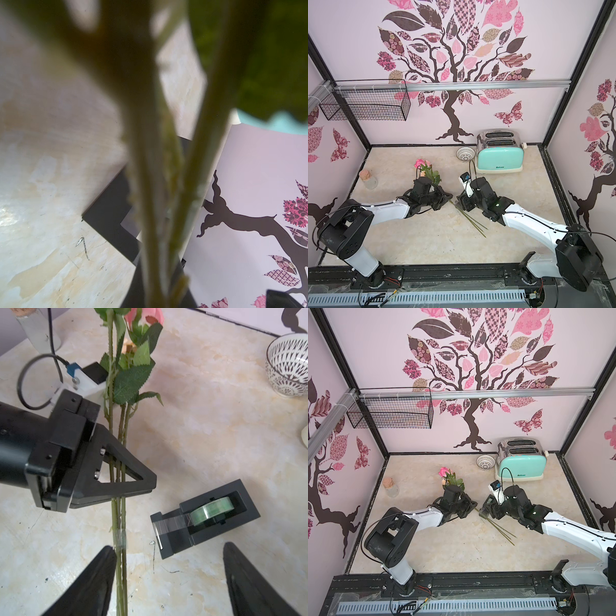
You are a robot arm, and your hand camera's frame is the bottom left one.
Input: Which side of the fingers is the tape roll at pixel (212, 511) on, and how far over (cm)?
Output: Should be 4.4 cm right.
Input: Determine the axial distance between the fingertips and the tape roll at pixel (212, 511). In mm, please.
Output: Roughly 75 mm ahead of the tips.
